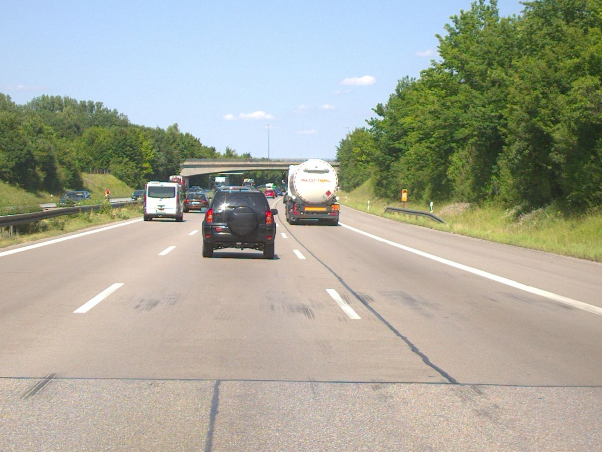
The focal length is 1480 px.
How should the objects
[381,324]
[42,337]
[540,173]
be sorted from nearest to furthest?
[42,337] < [381,324] < [540,173]

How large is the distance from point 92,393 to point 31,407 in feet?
2.59

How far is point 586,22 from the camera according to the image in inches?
2551

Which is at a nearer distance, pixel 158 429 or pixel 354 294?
pixel 158 429

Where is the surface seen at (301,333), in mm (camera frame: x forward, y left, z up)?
(16092, -5, -1157)

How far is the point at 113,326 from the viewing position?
16.4m

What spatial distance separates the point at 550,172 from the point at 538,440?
60380 mm

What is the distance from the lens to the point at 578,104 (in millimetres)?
62997

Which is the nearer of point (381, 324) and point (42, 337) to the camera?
point (42, 337)

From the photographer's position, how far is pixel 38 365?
491 inches

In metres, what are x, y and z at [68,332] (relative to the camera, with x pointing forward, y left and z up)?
(15.51, 2.44, -1.11)

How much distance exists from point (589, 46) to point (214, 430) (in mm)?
49784

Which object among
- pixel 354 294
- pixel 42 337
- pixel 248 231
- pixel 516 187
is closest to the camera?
pixel 42 337

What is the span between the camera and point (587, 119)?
62.2 metres

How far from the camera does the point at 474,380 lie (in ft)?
39.7

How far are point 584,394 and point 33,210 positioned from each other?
35.5 m

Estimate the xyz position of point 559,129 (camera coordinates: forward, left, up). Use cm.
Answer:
(6903, -1201, 443)

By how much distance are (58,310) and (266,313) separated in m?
2.57

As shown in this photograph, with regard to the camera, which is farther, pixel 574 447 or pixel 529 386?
pixel 529 386

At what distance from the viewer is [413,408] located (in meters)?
10.5

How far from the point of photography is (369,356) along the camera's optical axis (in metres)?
13.8

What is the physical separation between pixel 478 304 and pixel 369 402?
34.7ft

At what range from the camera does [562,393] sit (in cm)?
1149
